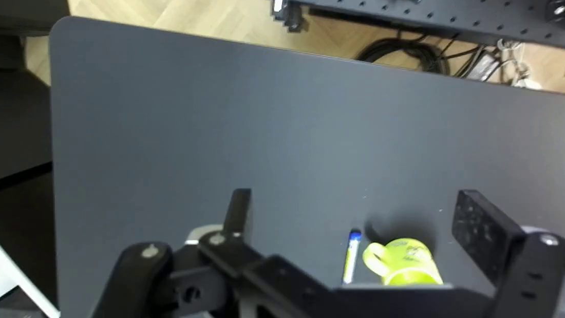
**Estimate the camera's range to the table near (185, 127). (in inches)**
25.4 in.

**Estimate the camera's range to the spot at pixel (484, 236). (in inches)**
5.4 in.

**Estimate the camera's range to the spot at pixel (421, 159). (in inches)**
23.2 in.

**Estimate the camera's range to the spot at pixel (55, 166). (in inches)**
28.0 in.

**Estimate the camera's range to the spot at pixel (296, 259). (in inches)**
26.6 in.

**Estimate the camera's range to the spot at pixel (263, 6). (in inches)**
53.9 in.

